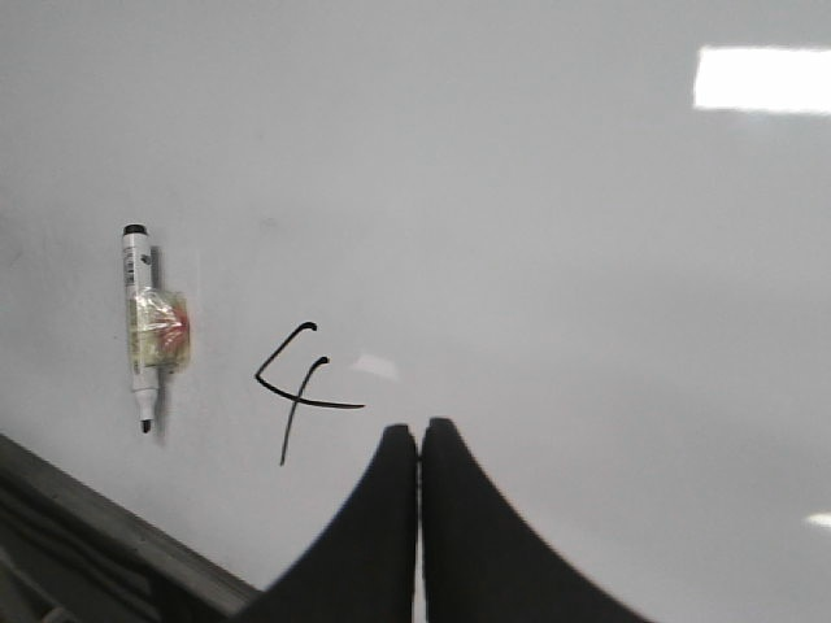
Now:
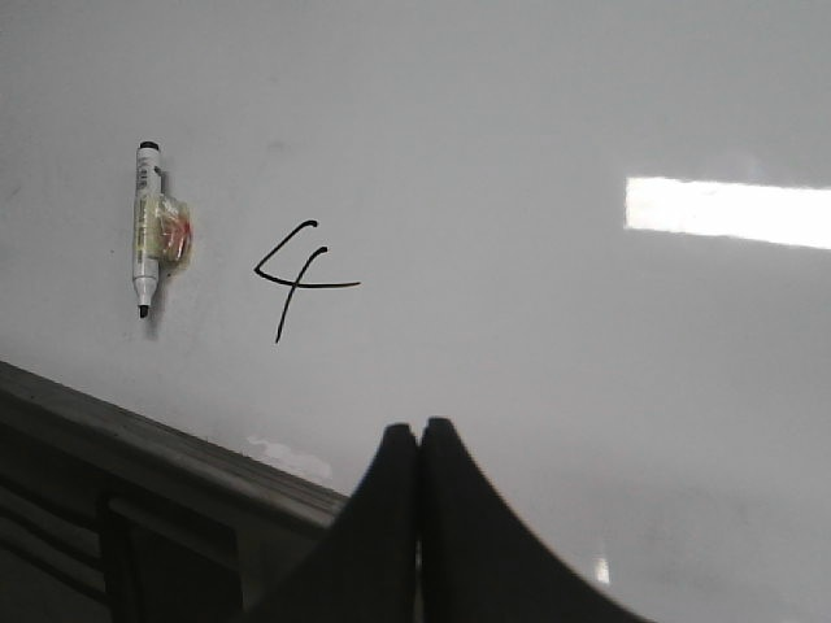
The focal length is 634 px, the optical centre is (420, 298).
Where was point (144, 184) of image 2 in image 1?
[133, 280]
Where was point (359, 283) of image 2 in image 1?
[363, 406]
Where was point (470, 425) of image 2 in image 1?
hidden
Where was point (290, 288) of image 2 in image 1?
[292, 403]
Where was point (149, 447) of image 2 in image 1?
[167, 567]
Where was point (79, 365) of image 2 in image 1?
[95, 463]
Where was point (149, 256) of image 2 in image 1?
[146, 365]
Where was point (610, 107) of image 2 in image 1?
[644, 210]
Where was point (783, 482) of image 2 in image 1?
out of view
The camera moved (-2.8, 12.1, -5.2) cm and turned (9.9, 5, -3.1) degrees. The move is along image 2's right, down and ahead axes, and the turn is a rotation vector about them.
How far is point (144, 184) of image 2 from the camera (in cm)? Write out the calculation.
Same point in image 1: (133, 280)
Lens distortion: small
Corrected for the turn = (133, 280) rotated by (-9.9, -5, 3.1) degrees = (59, 374)
Disparity in y = 374 - 184 = 190 px
Pixels from centre = 374 - 298 = 76 px
Depth = (focal length · move down - pixels from centre · move ahead) / disparity = (634 · 12.1 - 76 · (-5.2)) / 190 = (7671.4 - (-395.2)) / 190 = 8066.6 / 190 = 42.5 cm
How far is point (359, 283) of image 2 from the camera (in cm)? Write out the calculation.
Same point in image 1: (363, 406)
Lens distortion: small
Corrected for the turn = (363, 406) rotated by (-9.9, -5, 3.1) degrees = (293, 520)
Disparity in y = 520 - 283 = 237 px
Pixels from centre = 520 - 298 = 222 px
Depth = (focal length · move down - pixels from centre · move ahead) / disparity = (634 · 12.1 - 222 · (-5.2)) / 237 = (7671.4 - (-1154.4)) / 237 = 8825.8 / 237 = 37.2 cm
